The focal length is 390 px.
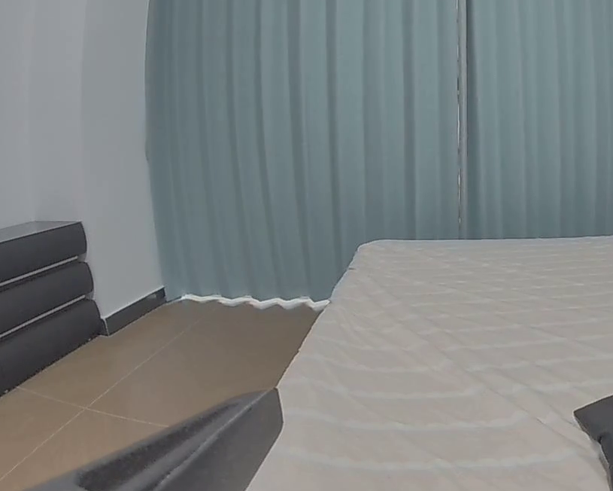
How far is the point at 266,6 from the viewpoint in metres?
1.844

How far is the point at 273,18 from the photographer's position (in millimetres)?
1849

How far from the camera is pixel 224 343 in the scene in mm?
1836

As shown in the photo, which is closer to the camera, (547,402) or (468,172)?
(547,402)

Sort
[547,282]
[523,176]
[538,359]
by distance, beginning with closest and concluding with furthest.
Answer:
[538,359], [547,282], [523,176]

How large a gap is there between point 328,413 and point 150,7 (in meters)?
2.335

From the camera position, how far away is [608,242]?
1.182 m

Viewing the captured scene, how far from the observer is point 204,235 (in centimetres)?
224.7

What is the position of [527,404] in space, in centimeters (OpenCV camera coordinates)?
(29.5, 23.6, 47.5)

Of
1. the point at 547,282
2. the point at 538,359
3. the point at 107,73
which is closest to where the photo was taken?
the point at 538,359

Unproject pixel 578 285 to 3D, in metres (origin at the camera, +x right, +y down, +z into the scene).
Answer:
(0.701, 0.124, 0.858)

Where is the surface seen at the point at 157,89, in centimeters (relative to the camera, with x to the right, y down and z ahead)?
(-86.2, -81.7, 213.1)

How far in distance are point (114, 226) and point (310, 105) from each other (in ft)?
3.811

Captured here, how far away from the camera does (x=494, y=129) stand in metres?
1.623

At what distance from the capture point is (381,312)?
0.885 metres

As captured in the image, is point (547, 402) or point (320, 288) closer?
point (547, 402)

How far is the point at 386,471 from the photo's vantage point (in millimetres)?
424

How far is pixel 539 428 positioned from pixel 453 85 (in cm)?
160.9

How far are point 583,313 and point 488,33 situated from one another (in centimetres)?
144.8

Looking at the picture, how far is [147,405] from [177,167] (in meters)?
1.272

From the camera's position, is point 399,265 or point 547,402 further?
point 399,265

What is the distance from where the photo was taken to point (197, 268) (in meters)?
2.316

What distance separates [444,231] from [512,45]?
972mm
